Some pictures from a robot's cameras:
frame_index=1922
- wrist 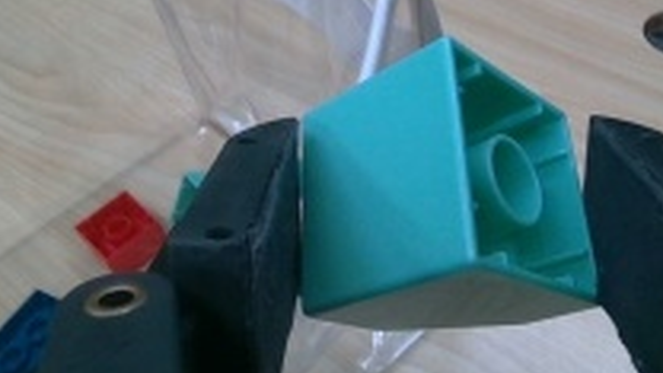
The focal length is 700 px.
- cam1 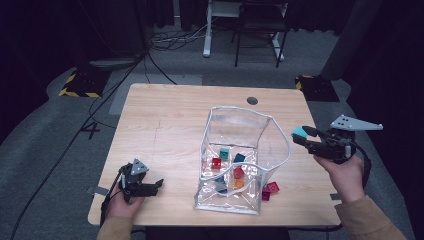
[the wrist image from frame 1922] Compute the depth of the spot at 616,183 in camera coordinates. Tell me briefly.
The spot at 616,183 sits about 8.7 centimeters away.

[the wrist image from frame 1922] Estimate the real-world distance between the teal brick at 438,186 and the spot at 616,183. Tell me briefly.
The distance is about 2.5 centimeters.

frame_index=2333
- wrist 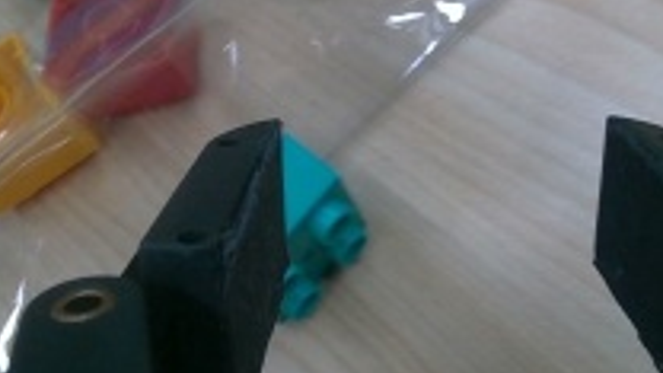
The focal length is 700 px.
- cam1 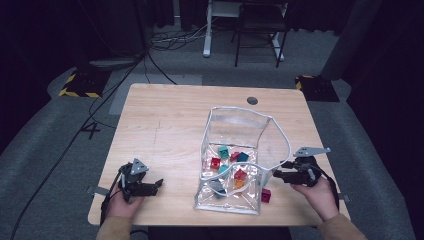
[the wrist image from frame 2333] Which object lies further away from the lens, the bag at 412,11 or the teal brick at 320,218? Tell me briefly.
The bag is farther.

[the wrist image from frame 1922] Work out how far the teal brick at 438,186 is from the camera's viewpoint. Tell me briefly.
Roughly 8.0 centimeters from the viewpoint.

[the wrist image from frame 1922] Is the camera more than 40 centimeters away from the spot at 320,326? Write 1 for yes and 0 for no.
0

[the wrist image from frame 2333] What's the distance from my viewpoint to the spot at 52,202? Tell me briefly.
19.2 centimeters from the camera.

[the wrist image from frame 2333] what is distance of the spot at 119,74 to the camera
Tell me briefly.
It's 18.1 centimeters away.

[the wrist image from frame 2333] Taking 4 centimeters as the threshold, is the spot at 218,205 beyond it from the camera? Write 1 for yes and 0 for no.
1

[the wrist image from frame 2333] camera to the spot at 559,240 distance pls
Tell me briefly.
I'd say 15.7 centimeters.

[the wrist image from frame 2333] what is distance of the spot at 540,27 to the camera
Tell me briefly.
Close to 17.7 centimeters.

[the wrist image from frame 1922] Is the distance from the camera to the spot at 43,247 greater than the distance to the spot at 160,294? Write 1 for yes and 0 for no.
1

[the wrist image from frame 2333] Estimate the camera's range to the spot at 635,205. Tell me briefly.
Estimated at 9.0 centimeters.

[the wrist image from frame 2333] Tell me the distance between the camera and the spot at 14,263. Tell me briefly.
About 18.8 centimeters from the camera.

